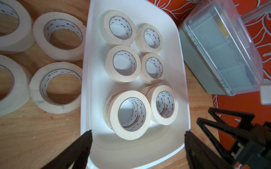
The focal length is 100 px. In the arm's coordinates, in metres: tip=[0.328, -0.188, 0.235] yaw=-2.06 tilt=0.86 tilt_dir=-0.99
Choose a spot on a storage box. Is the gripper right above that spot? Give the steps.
Storage box: pixel (93, 87)
Going straight down, the gripper lands at: (101, 118)
Error right in the picture ≈ -0.028 m
Error up in the picture ≈ 0.079 m
Picture right, in the arm's axes = (cos(yaw), sin(yaw)) = (cos(-2.06), sin(-2.06)) = (-0.470, -0.883)
Picture up, in the arm's axes = (-sin(yaw), cos(yaw)) = (0.883, -0.470)
Move = error right × picture right + error up × picture up = -0.028 × (-0.470, -0.883) + 0.079 × (0.883, -0.470) = (0.083, -0.012) m
New position = tip + move = (0.328, -0.188) + (0.083, -0.012) = (0.411, -0.200) m
Length of the move = √(0.083² + (-0.012)²) = 0.084 m
Lined up (within 0.02 m)? 0.084 ≥ 0.02, so no
